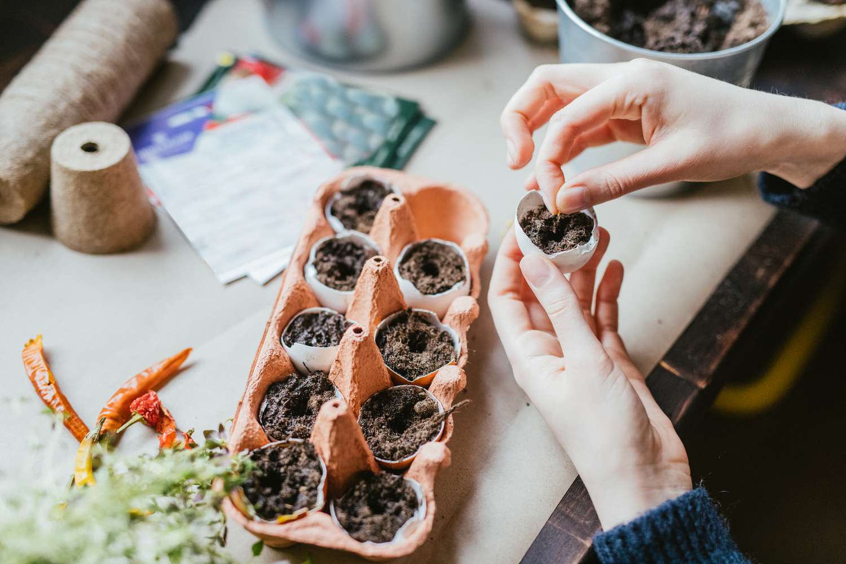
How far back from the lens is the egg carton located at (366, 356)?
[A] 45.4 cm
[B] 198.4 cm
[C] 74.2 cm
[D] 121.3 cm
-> [A] 45.4 cm
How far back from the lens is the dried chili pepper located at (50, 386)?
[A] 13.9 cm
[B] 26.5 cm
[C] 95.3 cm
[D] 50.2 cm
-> [D] 50.2 cm
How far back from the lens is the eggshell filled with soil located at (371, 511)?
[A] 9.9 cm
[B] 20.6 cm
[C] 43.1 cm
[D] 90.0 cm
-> [C] 43.1 cm
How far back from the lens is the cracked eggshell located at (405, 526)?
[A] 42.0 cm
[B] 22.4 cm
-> [A] 42.0 cm
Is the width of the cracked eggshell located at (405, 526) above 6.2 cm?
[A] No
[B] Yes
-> [A] No
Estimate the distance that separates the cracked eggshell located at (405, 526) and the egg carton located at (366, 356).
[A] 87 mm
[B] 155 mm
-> [A] 87 mm
